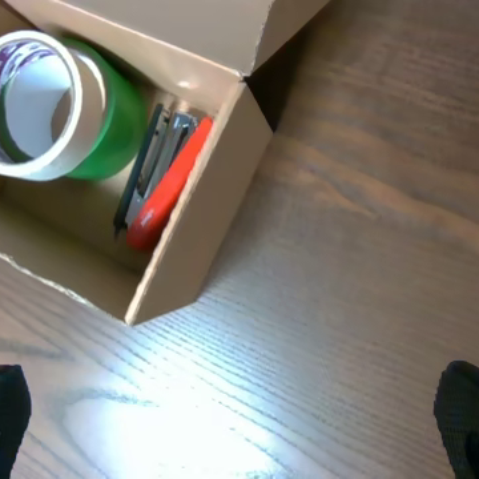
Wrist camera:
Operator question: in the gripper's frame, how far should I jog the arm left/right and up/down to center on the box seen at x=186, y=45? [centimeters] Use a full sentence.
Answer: To center the box seen at x=186, y=45 on the tool axis, the gripper moves 2.1 centimeters left and 6.9 centimeters up.
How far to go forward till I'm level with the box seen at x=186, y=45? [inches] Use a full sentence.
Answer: Measured along the approach axis, the fingertips are short of the box seen at x=186, y=45 by 6.2 inches.
